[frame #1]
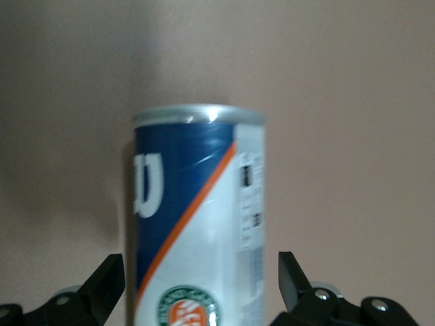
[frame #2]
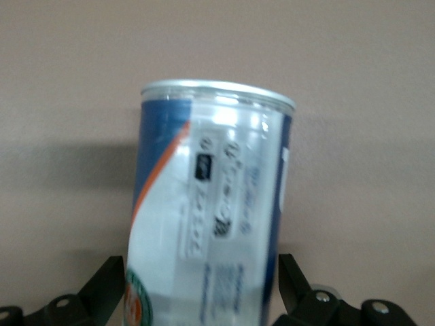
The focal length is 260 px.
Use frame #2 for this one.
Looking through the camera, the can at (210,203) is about 10 cm away.
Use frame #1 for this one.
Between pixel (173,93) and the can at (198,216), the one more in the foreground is the can at (198,216).
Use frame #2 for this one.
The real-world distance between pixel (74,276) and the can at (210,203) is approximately 13 cm.
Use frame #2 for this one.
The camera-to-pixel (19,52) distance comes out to 16 cm.
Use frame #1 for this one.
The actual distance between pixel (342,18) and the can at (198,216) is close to 23 cm.
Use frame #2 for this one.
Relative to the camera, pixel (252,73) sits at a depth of 17 cm.
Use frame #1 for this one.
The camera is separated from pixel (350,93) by 24 cm.
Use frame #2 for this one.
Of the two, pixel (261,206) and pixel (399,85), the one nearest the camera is pixel (261,206).
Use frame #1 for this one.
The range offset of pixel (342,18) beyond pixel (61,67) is 8 cm.
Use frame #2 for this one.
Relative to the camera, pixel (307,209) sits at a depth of 17 cm.
